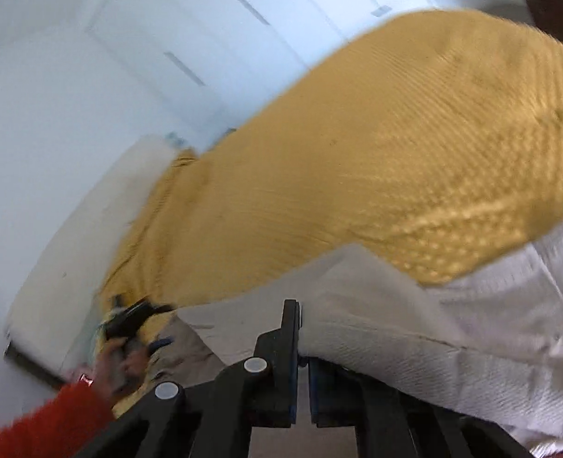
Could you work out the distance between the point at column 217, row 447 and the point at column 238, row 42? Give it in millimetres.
2553
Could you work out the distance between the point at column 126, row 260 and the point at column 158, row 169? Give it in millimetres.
625
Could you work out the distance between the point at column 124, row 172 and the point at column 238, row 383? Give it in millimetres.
1386
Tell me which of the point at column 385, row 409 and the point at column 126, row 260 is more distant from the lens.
point at column 126, row 260
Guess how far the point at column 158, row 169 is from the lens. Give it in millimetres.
1275
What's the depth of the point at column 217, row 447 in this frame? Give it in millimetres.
47
